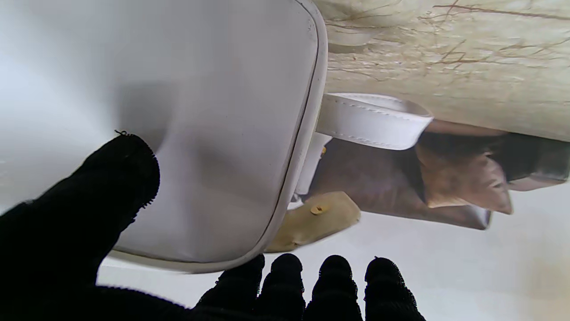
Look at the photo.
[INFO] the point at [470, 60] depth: 8.0 in
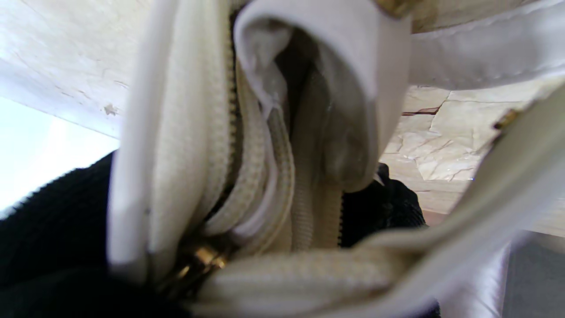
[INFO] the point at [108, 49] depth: 6.9 in
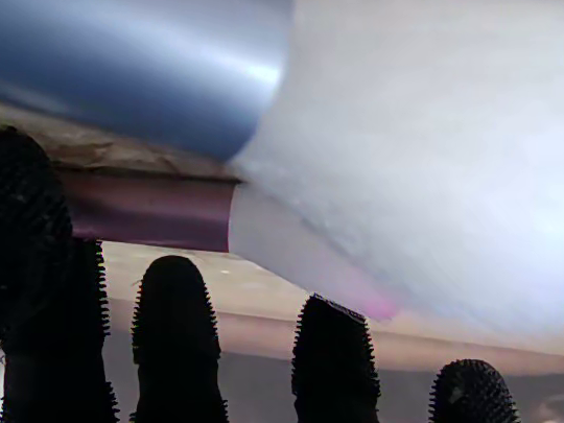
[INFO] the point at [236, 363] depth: 16.4 in
